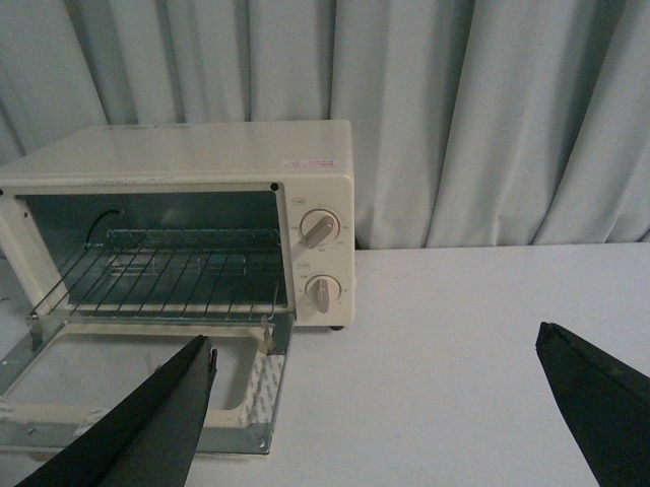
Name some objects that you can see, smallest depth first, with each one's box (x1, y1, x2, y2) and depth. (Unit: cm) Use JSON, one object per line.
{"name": "gray curtain", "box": [0, 0, 650, 249], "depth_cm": 51.0}
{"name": "white toaster oven", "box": [0, 121, 354, 453], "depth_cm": 55.2}

